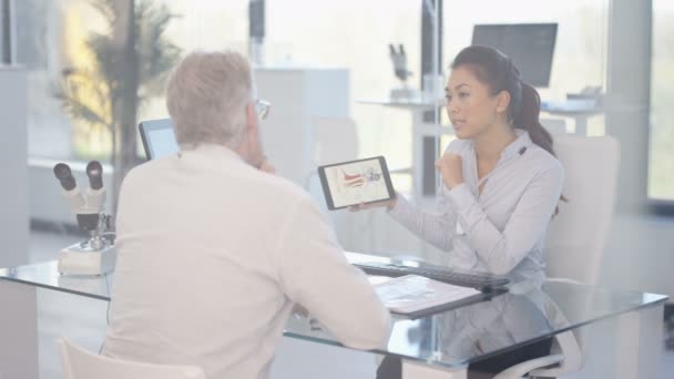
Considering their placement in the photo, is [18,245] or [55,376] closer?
[55,376]

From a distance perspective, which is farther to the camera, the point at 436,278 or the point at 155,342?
the point at 436,278

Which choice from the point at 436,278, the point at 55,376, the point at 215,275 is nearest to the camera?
the point at 215,275

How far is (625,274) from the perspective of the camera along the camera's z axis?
516 centimetres

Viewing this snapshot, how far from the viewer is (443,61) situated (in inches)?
215

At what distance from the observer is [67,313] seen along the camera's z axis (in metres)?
5.59

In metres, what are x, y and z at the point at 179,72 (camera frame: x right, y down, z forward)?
(-0.32, -0.23, 2.21)

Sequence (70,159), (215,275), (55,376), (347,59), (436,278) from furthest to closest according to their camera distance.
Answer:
(70,159)
(347,59)
(55,376)
(436,278)
(215,275)

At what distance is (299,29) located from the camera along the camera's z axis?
5.90 metres

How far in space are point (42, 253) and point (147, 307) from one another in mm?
5070

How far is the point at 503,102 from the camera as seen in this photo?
126 inches

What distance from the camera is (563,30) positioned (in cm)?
506

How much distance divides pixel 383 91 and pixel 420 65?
0.25 meters

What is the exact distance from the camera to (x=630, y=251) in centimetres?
513

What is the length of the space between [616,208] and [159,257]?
342cm

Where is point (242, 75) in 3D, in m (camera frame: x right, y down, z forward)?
(-0.19, -0.23, 2.20)

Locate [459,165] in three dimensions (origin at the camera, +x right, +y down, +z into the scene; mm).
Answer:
(347, -68, 3137)

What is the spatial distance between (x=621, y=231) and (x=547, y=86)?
0.75m

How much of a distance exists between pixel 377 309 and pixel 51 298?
4.09 meters

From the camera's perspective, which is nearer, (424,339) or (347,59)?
(424,339)

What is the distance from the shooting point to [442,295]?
8.64 feet

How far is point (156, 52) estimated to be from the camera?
6.84m

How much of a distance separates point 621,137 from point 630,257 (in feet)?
1.84
